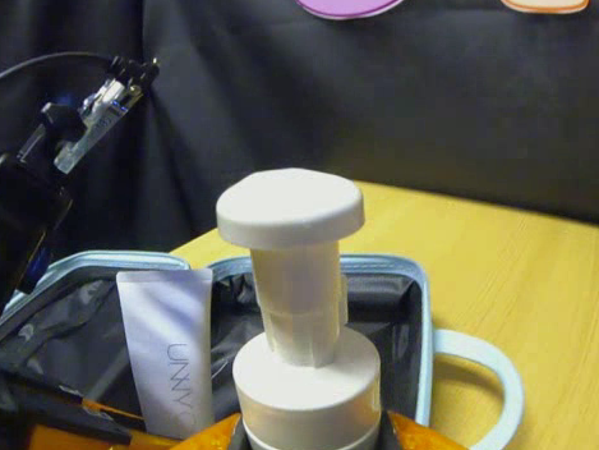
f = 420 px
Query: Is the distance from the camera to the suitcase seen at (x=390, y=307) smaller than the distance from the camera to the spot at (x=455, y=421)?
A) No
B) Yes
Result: A)
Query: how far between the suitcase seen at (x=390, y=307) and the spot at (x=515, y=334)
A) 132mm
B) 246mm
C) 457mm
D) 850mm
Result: A)
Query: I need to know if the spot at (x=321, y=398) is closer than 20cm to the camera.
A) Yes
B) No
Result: A)
